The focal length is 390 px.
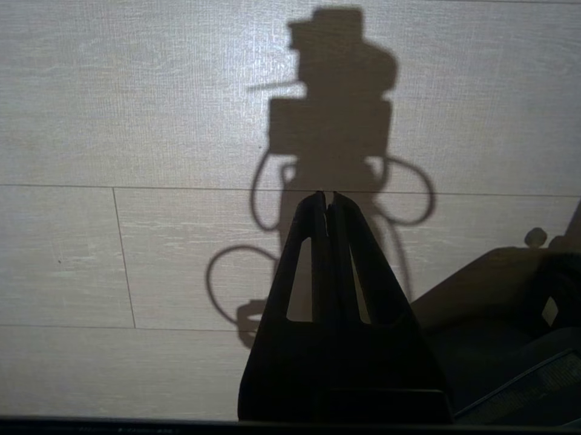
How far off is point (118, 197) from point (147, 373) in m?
0.26

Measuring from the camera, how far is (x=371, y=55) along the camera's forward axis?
39.6 cm

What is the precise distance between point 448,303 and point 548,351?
194 mm

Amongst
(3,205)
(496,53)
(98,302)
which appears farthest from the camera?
(98,302)

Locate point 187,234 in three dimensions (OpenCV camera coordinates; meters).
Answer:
(-0.123, 0.020, 0.468)

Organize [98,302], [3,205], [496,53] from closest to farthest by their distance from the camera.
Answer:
[496,53]
[3,205]
[98,302]

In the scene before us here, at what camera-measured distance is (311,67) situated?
15.75 inches

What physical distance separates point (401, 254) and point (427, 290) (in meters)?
0.06

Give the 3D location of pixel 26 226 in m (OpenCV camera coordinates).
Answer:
(-0.316, 0.011, 0.466)

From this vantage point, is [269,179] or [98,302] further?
[98,302]

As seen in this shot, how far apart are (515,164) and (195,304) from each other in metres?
0.42

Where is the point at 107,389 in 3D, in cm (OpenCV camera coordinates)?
(-26.4, 24.8, 55.9)

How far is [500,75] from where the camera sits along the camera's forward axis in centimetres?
40.2

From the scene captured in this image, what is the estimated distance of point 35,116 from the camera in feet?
1.37

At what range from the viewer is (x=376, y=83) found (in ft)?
1.33

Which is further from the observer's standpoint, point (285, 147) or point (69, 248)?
point (69, 248)

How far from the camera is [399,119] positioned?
419 millimetres

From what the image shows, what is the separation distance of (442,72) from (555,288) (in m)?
0.27

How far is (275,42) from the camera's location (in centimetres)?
39.1

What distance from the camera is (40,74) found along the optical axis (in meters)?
0.40

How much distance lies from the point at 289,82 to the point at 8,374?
56.0 centimetres

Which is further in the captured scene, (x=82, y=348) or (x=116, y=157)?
(x=82, y=348)

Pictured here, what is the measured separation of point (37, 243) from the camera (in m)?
0.47
